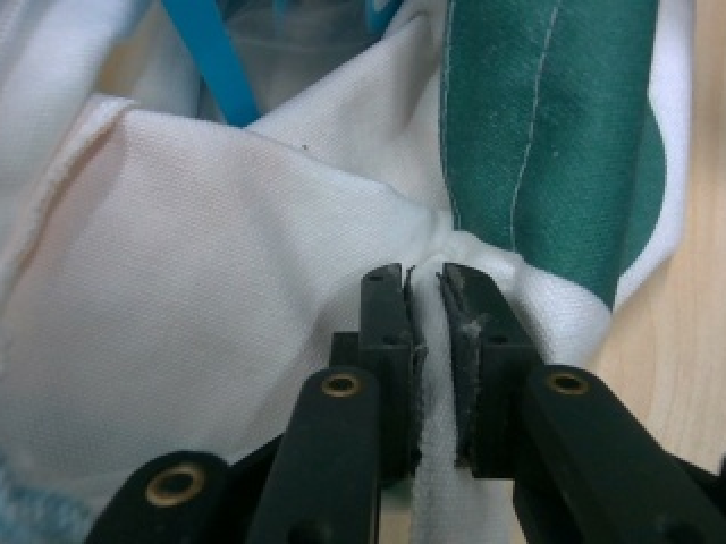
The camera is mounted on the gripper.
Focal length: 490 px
The green panel at (550, 137) or point (121, 318): which one is nearer the camera?
the green panel at (550, 137)
What's the range from the camera to point (577, 162)?
9.5 centimetres
Compute the depth of point (121, 329) in camera coordinates.
11.9 centimetres
